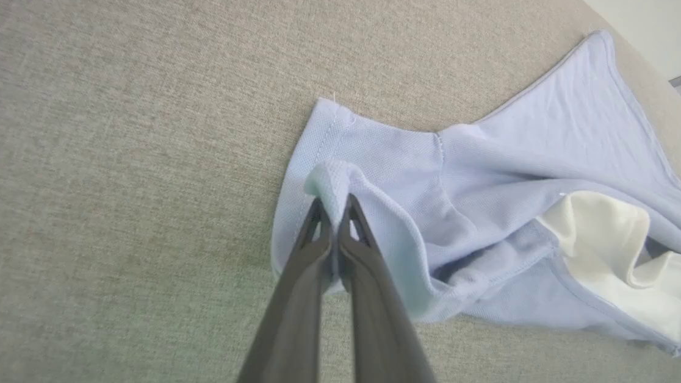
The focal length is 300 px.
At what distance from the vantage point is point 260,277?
12.9 centimetres

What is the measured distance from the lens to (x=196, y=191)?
0.399 ft

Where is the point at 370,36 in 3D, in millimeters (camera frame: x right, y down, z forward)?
(18, -91, 173)

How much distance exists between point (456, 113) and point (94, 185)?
0.194 metres

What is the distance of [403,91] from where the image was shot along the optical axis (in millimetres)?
176

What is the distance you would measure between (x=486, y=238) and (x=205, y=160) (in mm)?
143

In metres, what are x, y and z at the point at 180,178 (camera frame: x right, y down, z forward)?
(-0.066, -0.005, 0.119)

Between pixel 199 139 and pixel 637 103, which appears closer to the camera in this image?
pixel 199 139

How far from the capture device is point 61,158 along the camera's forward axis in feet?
0.337

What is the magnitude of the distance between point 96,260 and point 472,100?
221mm

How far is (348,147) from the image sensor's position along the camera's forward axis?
0.494ft

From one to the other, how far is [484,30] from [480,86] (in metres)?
0.054

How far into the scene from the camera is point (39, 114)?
3.98 inches

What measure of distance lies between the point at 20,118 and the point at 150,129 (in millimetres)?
44

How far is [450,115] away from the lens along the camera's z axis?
0.190 metres

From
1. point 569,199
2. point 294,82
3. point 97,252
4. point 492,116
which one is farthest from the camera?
point 492,116

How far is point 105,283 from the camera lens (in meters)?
0.106

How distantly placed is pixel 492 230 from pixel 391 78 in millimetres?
101

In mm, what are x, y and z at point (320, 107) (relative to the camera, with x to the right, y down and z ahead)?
(-10, -42, 146)

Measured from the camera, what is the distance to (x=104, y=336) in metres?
0.105

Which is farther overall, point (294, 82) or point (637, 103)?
point (637, 103)

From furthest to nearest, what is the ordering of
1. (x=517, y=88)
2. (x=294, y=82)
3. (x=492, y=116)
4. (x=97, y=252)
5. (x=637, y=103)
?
(x=637, y=103)
(x=517, y=88)
(x=492, y=116)
(x=294, y=82)
(x=97, y=252)
